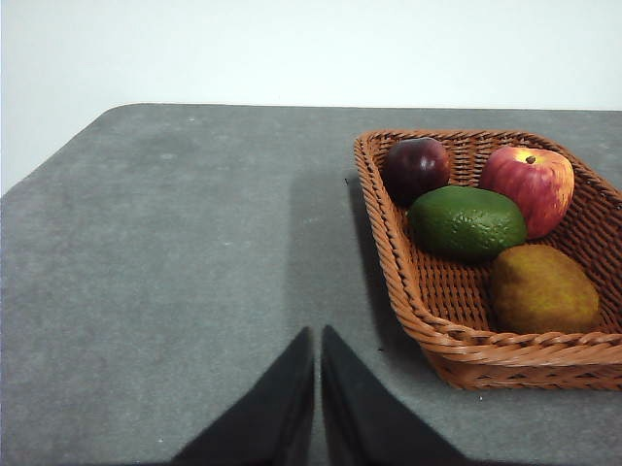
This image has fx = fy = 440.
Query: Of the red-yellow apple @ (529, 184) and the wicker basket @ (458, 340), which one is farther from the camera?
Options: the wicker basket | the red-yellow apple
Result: the red-yellow apple
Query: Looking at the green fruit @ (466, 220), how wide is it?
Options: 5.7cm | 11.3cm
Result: 5.7cm
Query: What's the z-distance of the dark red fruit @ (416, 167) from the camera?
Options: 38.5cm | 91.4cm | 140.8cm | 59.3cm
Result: 38.5cm
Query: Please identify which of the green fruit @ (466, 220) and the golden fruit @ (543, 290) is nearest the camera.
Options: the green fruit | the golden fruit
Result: the golden fruit
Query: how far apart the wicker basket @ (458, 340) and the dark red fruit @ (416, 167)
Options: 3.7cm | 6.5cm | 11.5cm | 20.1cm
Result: 20.1cm
